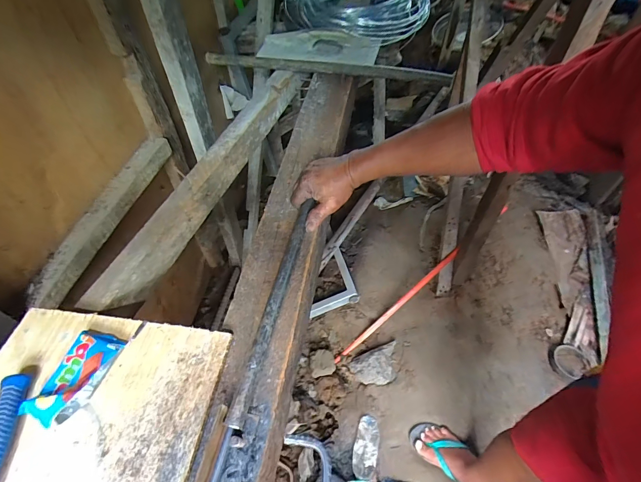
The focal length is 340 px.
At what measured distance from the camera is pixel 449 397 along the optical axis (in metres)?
1.14

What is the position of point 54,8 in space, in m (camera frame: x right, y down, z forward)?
(-0.524, -0.458, 0.662)

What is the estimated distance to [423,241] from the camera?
1.52m

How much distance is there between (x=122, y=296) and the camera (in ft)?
1.72

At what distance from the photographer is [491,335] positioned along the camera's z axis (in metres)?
1.25

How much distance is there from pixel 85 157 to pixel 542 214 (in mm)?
1688

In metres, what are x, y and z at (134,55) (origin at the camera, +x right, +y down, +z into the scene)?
(-0.473, -0.470, 0.854)

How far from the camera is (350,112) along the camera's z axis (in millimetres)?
808

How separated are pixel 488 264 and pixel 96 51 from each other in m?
1.46

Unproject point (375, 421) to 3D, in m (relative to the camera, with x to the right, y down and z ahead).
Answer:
(0.182, 0.592, 1.103)

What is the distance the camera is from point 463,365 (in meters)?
1.19

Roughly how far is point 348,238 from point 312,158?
89.6 cm

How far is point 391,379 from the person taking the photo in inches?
46.26

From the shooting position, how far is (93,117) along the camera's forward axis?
2.657ft

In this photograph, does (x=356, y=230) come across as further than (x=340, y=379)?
Yes

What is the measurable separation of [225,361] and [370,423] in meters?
0.84

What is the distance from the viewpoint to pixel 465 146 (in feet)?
1.39

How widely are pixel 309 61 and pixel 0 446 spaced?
98.3cm

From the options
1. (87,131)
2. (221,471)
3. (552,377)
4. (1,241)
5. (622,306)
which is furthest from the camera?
(552,377)

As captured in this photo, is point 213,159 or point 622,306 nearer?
point 622,306

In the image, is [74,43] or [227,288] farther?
[227,288]

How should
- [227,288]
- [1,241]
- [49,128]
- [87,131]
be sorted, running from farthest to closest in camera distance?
[227,288] > [87,131] > [49,128] > [1,241]

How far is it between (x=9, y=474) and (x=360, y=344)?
1.04m
